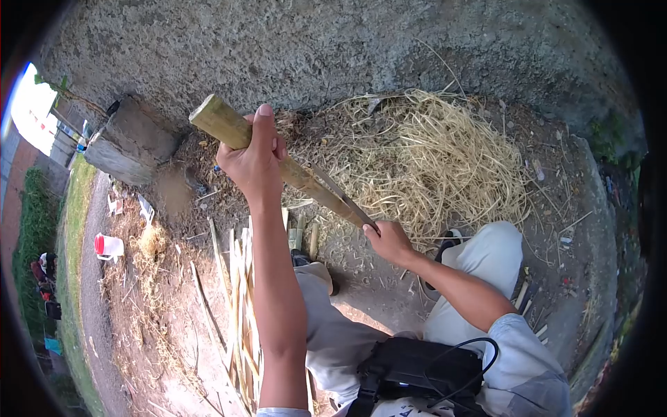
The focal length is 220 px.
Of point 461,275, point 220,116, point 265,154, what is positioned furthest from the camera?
point 461,275

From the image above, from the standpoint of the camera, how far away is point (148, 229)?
3.322 feet

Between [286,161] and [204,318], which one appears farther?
[204,318]

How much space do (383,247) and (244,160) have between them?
1.055 ft

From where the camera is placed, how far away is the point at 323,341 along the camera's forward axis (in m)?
0.34

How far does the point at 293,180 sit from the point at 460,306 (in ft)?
1.23

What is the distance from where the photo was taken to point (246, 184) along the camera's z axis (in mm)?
237

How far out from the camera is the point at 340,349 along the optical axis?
13.94 inches

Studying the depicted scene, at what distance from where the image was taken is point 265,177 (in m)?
0.24

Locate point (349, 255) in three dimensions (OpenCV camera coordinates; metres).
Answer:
(0.089, 0.179, 0.818)

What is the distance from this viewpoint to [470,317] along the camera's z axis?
28.7 centimetres

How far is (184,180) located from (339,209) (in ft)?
3.28

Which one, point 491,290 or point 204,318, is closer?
point 491,290

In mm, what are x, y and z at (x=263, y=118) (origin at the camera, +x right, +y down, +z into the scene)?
(-68, -97, 210)

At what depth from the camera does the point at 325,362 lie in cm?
34.2

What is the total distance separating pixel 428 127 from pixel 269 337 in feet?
2.87

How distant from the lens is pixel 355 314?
28.83 inches

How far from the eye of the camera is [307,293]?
34.8 cm

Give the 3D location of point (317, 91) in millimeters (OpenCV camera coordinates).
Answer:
(-46, -571, 933)

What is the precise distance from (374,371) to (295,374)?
13.7 cm

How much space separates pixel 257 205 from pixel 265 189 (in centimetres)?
2.4

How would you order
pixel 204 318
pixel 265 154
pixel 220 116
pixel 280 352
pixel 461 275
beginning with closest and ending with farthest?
pixel 220 116 → pixel 265 154 → pixel 280 352 → pixel 461 275 → pixel 204 318

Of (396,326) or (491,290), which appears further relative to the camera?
(396,326)
